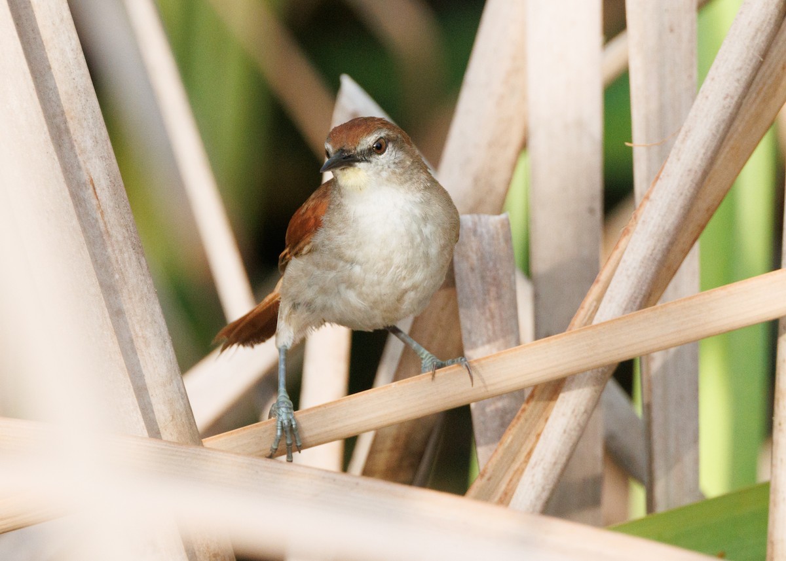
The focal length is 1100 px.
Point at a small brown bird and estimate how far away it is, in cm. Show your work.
Location: (357, 251)
Endpoints: (270, 454), (414, 148)
Size in the image = √((414 − 270)² + (454 − 148)²) = 338 px
Real size ≈ 10.0 cm
Depth = focal length × real size ÷ size in the image = 1100 × 10.0 ÷ 338 = 32.5 cm
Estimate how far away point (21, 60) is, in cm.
22.9
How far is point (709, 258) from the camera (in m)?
0.339
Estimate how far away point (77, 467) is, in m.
0.226
